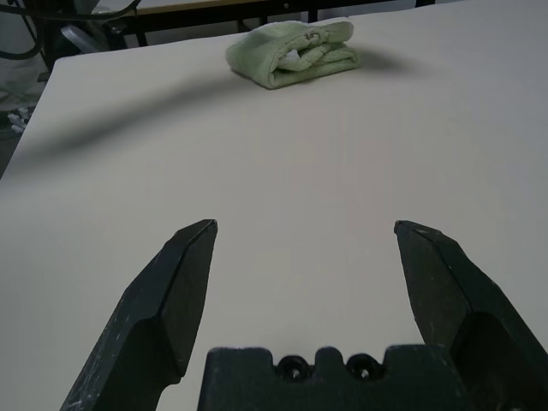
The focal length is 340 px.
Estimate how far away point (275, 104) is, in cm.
41.4
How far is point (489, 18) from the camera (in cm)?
70.7
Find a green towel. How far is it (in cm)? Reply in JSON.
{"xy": [278, 55], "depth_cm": 43.9}
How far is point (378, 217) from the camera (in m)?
0.254
